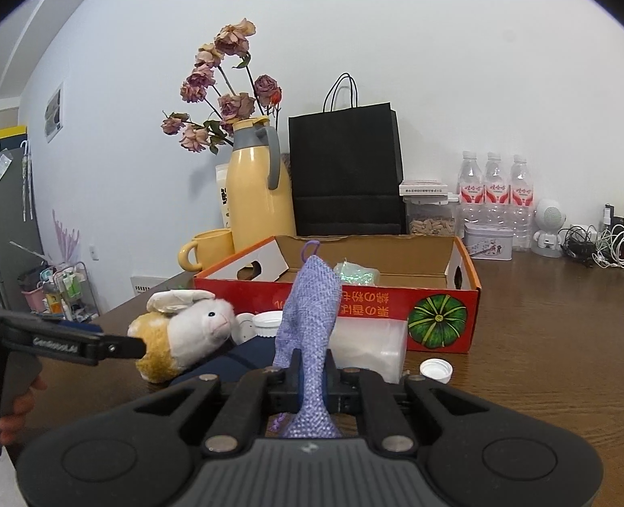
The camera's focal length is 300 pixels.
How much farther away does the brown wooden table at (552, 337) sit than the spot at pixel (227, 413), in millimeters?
189 mm

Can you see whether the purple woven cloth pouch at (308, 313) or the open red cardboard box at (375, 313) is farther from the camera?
The open red cardboard box

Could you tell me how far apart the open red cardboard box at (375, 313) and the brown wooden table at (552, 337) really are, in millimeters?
221 mm

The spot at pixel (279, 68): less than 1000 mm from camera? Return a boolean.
True

